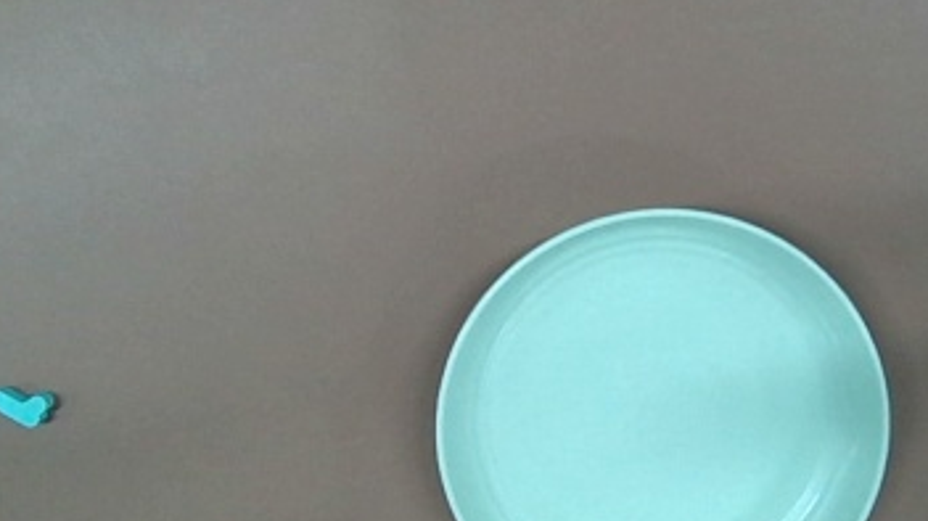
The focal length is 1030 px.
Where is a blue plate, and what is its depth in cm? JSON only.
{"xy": [664, 416], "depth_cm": 46.5}
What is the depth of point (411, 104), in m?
0.45
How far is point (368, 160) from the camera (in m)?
0.45
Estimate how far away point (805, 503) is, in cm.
46.6
